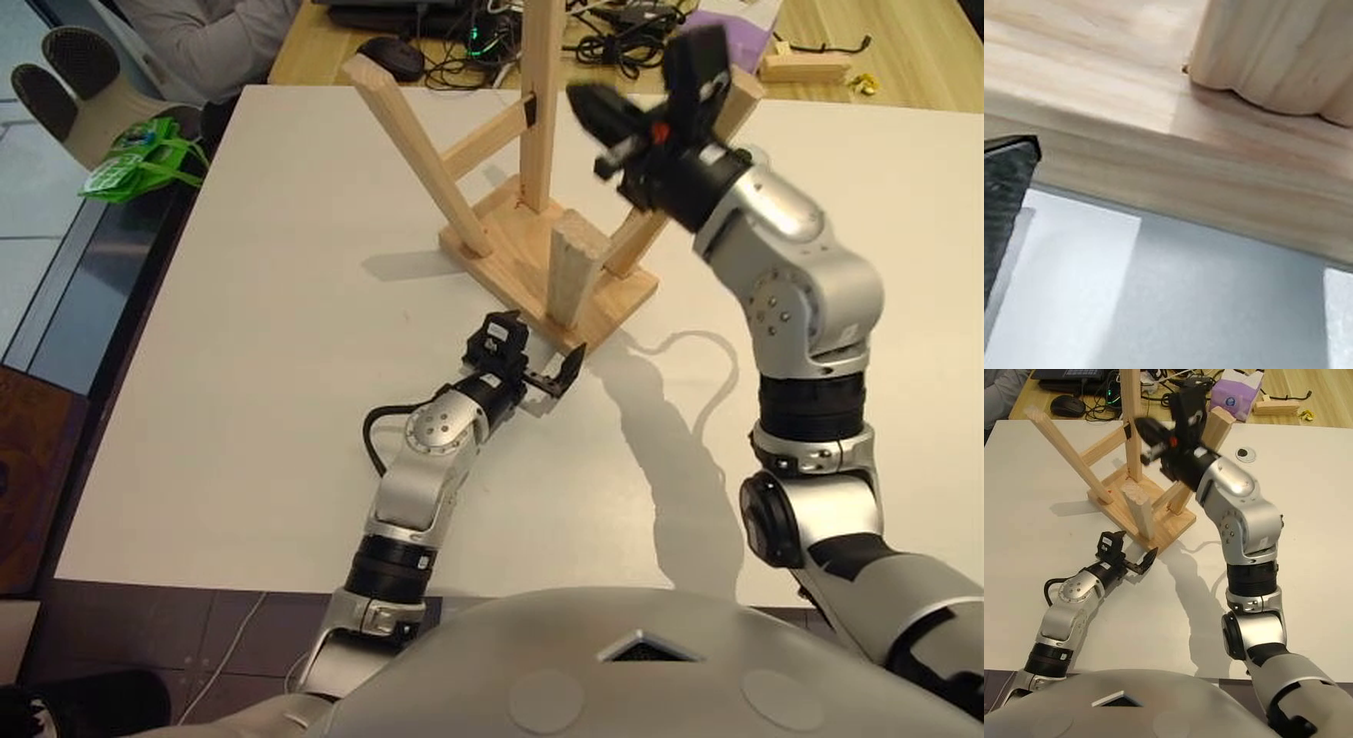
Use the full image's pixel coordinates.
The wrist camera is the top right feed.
The spot at [1279, 24] is less than 10 centimetres from camera, true? (yes/no)
Answer:
Yes
Estimate the camera's range to the spot at [1135, 186]. In cm, please. Leave out the unit.
Answer:
11.3
Tell me the distance between the camera and the spot at [1010, 250]. In cm, please. Leave out the unit.
Answer:
12.0
Estimate the distance that separates the spot at [1279, 24] and the spot at [1093, 140]. In cm, please. Leave out the unit.
Answer:
4.5
Depth reading at the spot at [1093, 140] in cm? Leave out the unit.
Answer:
10.3
What distance is there between the spot at [1135, 186] and the spot at [1093, 171] in cm? Leave out the unit.
Answer:
1.0
Give the depth of the spot at [1093, 171] relative to the camera. In cm, please. Leave out the unit.
Answer:
11.2
